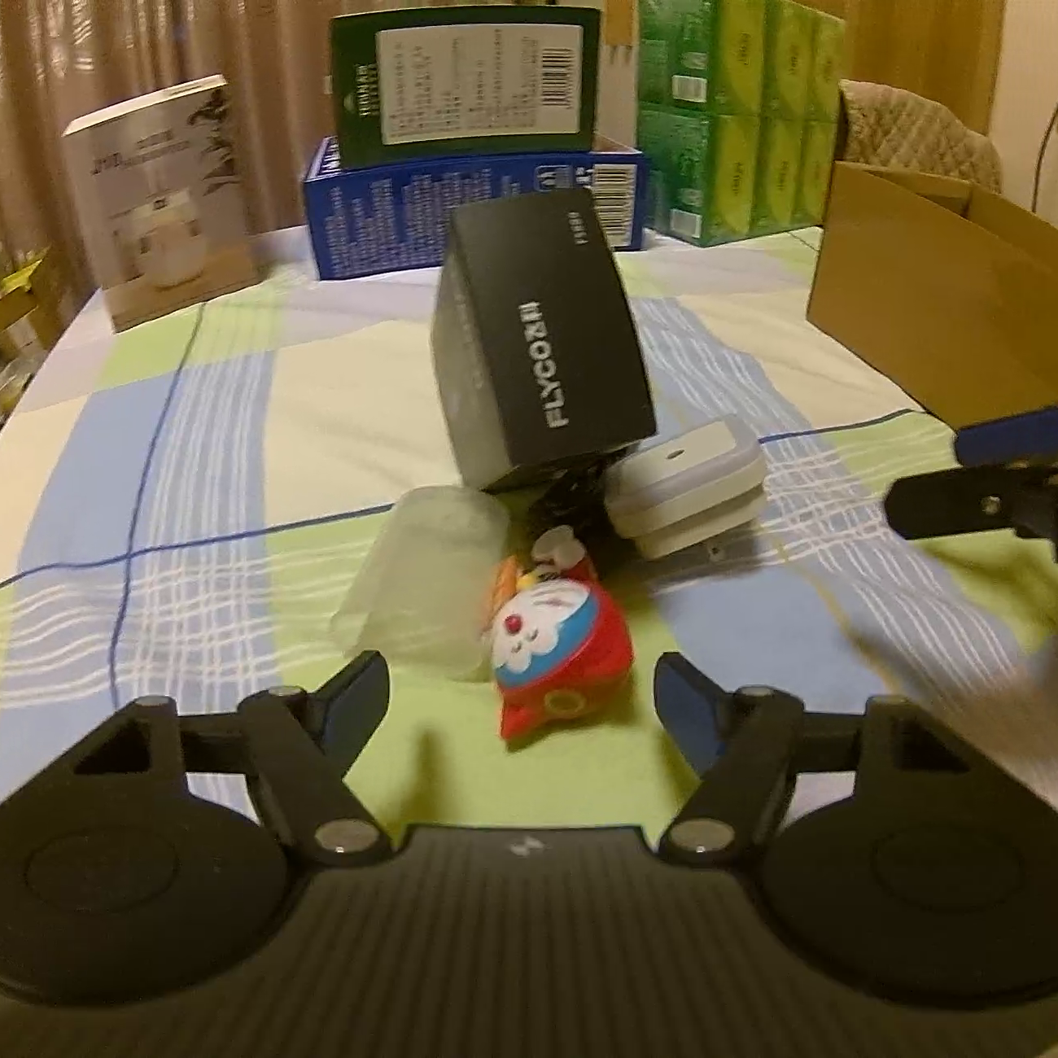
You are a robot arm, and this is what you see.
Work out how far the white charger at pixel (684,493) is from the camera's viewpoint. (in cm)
About 21.7 cm
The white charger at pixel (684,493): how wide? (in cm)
About 6.2 cm
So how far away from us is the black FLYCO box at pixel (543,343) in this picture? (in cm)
About 16.0 cm
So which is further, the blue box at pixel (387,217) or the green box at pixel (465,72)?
The blue box
